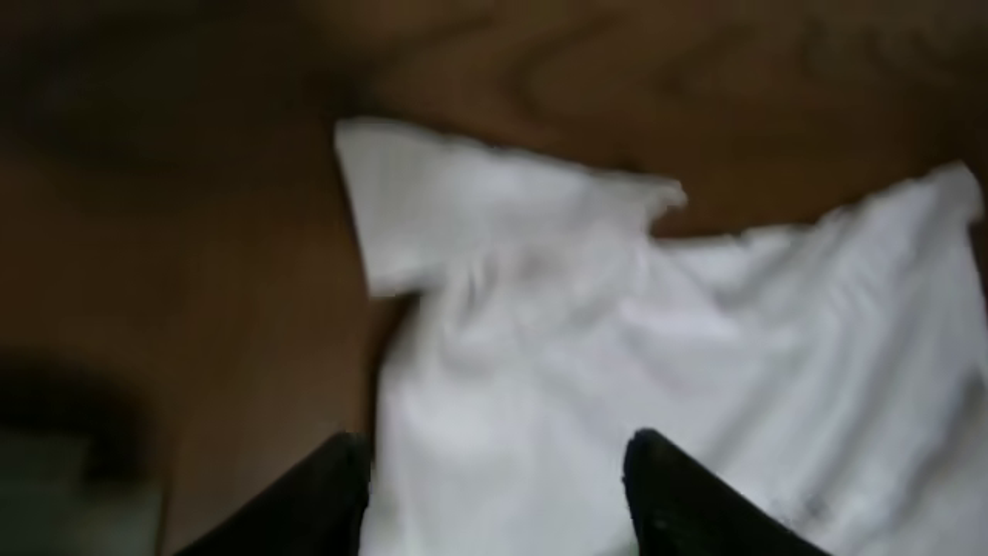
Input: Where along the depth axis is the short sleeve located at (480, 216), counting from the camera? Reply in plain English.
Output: The distance from the camera to the short sleeve located at (480, 216) comes out to 0.243 meters.
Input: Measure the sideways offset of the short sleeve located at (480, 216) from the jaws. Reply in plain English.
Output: Laterally, the short sleeve located at (480, 216) lies away from the gripper tips by 0.008 meters left.
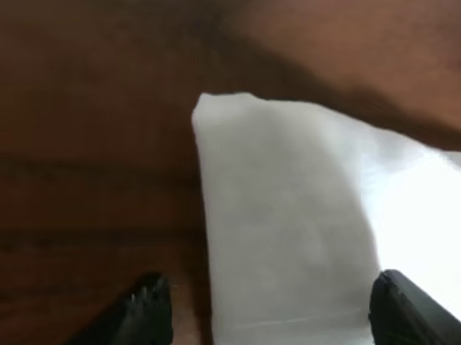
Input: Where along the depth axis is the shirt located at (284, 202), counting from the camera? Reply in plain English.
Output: The distance from the camera to the shirt located at (284, 202) comes out to 0.121 meters.
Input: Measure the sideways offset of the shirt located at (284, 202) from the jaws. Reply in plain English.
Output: Laterally, the shirt located at (284, 202) lies away from the gripper tips by 0.004 meters right.
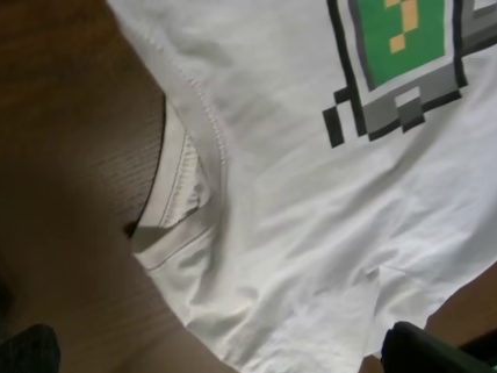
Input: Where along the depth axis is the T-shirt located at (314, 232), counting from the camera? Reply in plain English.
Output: The distance from the camera to the T-shirt located at (314, 232) comes out to 0.271 meters.
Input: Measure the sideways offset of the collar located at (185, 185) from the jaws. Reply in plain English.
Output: Laterally, the collar located at (185, 185) lies away from the gripper tips by 0.022 meters left.
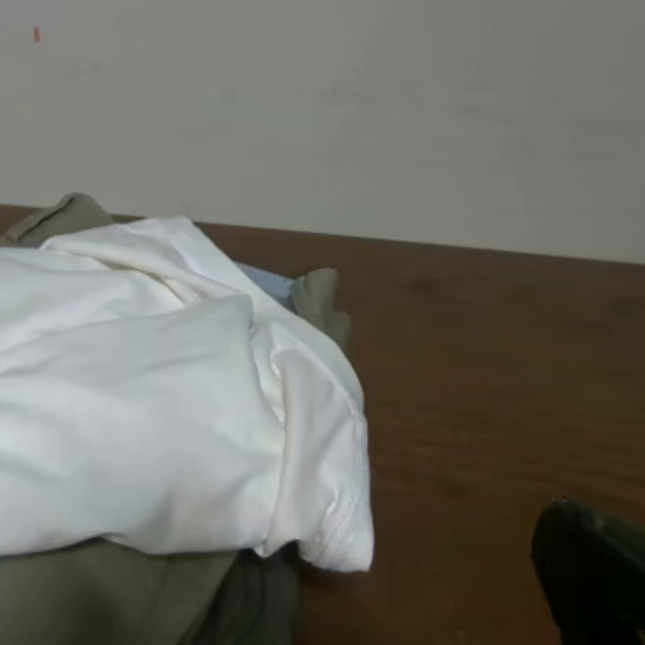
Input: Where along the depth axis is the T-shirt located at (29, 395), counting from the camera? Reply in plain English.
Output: The distance from the camera to the T-shirt comes out to 0.210 meters.
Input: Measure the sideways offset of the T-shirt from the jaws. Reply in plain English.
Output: Laterally, the T-shirt lies away from the gripper tips by 0.085 meters left.
